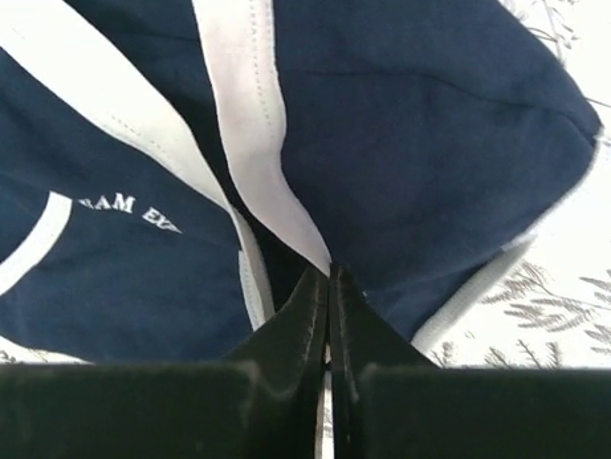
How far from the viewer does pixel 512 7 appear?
0.385 feet

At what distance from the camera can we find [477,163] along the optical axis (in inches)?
5.23

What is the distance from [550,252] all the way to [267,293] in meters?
0.086

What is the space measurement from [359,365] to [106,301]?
0.131m

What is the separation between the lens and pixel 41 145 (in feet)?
0.427

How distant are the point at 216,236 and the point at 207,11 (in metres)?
0.060

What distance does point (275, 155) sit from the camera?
0.141 metres

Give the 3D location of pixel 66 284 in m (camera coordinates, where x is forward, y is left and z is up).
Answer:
(0.185, 0.083, -0.019)

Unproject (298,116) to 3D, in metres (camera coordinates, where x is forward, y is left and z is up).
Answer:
(0.137, 0.002, 0.030)

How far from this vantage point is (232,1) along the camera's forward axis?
12.1cm

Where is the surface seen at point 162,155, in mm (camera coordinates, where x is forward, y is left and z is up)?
(133, 36, 19)

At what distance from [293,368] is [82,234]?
0.401 ft

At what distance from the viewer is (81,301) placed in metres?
0.187

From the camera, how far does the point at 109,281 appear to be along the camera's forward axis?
181 mm

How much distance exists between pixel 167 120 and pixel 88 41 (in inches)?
0.96

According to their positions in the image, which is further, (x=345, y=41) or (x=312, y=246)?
(x=312, y=246)

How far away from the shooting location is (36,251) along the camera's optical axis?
0.183 m

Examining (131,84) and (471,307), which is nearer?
(131,84)

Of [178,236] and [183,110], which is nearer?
[183,110]

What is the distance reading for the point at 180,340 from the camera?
185 mm

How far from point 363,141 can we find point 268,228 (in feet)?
0.127
